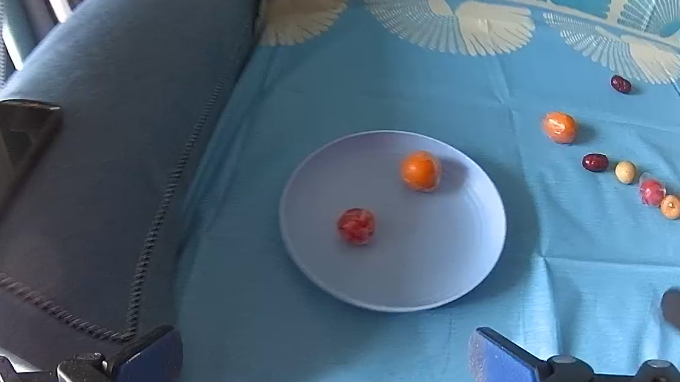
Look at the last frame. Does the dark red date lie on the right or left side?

right

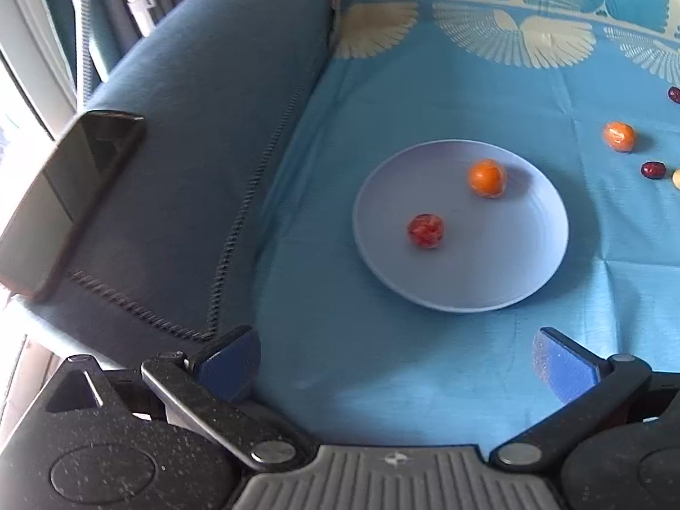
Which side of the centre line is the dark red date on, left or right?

right

